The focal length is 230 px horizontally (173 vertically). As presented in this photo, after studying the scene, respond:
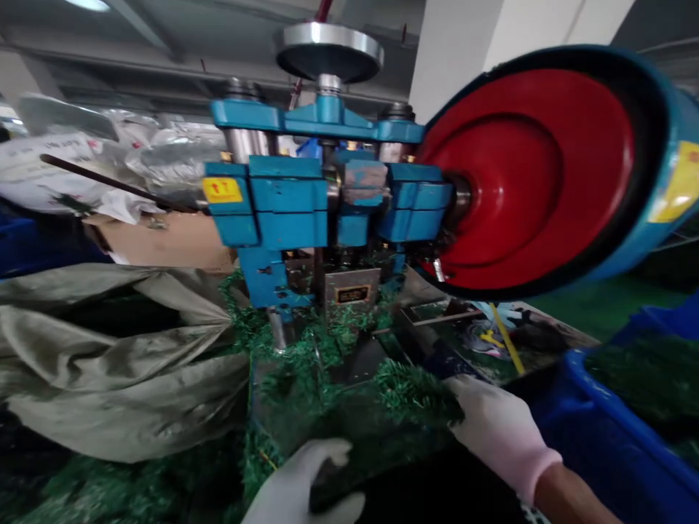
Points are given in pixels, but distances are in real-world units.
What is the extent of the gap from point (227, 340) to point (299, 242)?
1.916 ft

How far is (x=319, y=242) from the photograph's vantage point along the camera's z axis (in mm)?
221

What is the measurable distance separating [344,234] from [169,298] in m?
0.64

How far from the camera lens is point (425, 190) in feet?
0.71

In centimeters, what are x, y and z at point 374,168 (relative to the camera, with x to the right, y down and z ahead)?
(2.2, -10.6, 19.6)

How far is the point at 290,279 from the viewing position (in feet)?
1.01

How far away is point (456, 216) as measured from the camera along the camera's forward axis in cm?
25.9

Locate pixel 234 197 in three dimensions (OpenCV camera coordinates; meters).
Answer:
(-0.084, -0.063, 0.172)

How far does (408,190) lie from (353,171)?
59 mm

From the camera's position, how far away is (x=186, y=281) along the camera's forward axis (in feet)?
2.48

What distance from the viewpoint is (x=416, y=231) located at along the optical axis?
244 mm

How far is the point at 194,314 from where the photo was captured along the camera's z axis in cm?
63.4

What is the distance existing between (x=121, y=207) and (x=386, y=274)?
3.780 ft

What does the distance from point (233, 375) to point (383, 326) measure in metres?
0.50

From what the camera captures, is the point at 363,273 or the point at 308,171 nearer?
the point at 308,171

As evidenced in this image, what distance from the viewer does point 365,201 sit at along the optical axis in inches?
8.37

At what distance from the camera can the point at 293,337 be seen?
49.1cm

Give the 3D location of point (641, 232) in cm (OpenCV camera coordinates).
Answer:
(22.0, -2.9, 16.3)

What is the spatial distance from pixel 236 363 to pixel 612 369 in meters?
0.84
